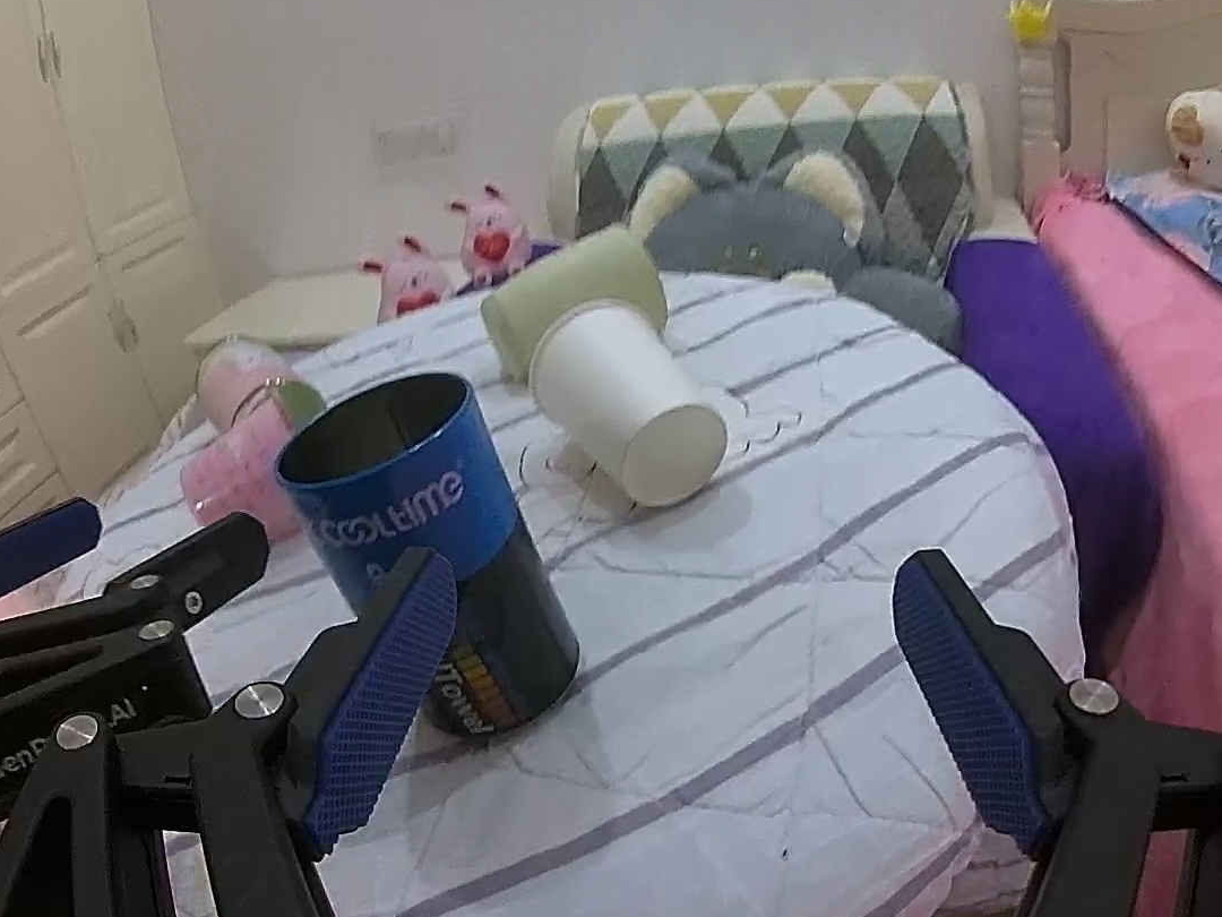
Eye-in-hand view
Q: Would a person facing the camera see the grey plush toy to the left of the white cup?
A: yes
Q: Were the photo reflected across its horizontal midline, where would the grey plush toy end up, left or right?
A: right
Q: With a dark bar growing down from the image's top, would the white cup stay uncovered longer than the grey plush toy?
A: yes
Q: Dragging both straight at the camera, does the white cup reach it after the grey plush toy?
A: no
